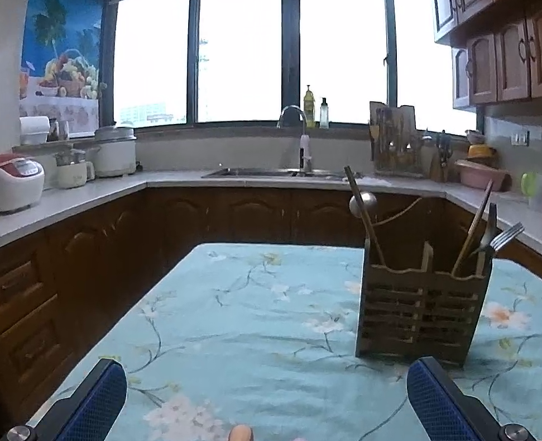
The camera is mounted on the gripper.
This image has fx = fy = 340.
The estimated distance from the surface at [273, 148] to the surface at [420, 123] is 3 ft.
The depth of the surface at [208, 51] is 7 ft.
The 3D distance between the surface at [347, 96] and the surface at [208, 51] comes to 3 ft.
